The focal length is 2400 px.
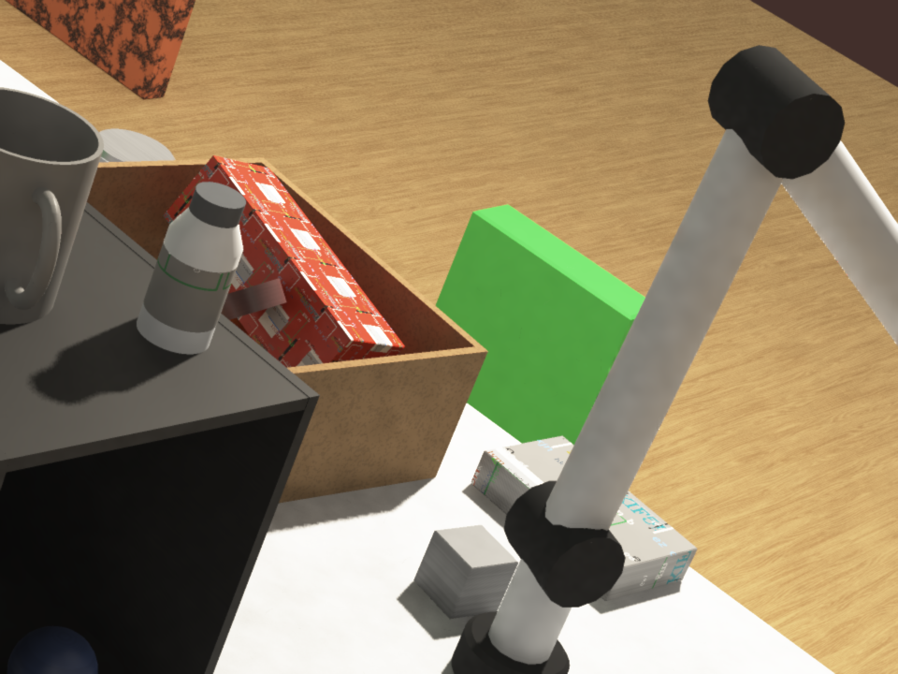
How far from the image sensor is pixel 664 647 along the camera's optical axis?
5.918ft

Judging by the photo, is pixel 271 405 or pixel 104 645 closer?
pixel 271 405

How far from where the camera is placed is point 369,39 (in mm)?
5341

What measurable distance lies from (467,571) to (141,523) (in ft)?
0.979

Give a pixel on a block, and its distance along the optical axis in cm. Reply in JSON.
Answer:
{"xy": [465, 571], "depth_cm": 171.8}

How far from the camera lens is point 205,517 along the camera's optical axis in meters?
1.468

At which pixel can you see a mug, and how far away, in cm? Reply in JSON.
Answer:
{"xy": [40, 197], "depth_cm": 129.8}

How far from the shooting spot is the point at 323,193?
14.857 feet

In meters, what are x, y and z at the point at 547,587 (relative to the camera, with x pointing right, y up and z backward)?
(0.066, -0.167, -1.602)

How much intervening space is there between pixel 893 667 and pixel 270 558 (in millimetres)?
2198

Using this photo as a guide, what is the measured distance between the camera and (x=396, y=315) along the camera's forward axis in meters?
1.912

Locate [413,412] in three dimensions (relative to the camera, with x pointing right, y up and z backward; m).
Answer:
(-0.027, -0.058, -1.835)

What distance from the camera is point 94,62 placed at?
467.1 centimetres

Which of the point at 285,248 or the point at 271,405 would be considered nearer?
the point at 271,405

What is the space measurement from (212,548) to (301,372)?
10.82 inches

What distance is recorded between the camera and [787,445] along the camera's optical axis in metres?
4.288

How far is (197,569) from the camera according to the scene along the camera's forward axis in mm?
1478

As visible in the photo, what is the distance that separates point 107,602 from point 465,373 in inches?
16.34

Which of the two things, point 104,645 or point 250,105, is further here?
point 250,105
